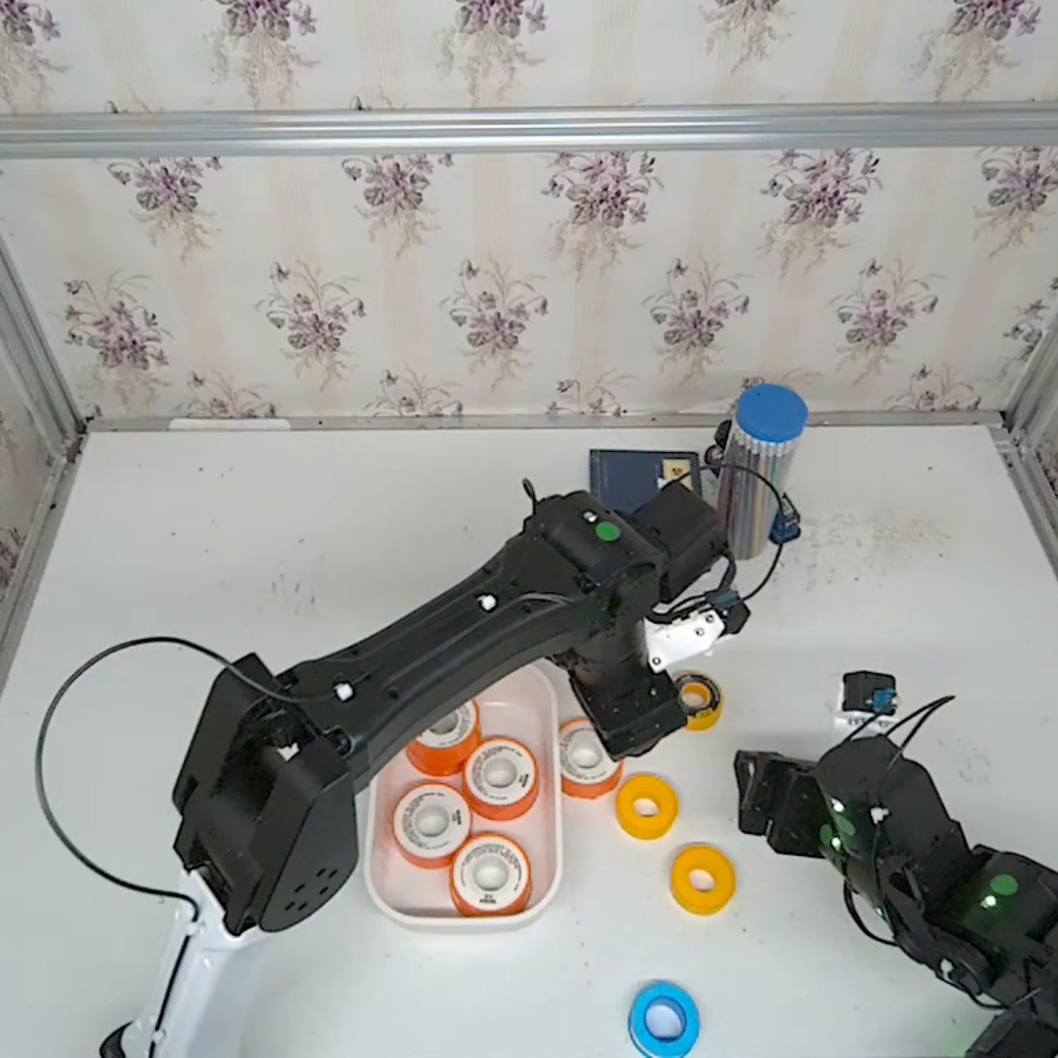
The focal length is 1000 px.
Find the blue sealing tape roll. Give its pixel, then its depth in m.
(664, 1022), 0.803 m
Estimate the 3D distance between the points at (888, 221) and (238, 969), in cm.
95.4
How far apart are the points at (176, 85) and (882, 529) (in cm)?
87.0
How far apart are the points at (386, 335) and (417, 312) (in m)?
0.049
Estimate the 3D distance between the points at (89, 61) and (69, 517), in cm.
48.7
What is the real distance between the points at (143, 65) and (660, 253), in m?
0.554
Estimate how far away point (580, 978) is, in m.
0.828
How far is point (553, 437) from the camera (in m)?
1.251
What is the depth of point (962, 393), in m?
1.271
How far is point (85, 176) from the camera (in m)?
1.019
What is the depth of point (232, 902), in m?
0.520
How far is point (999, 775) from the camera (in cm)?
94.5
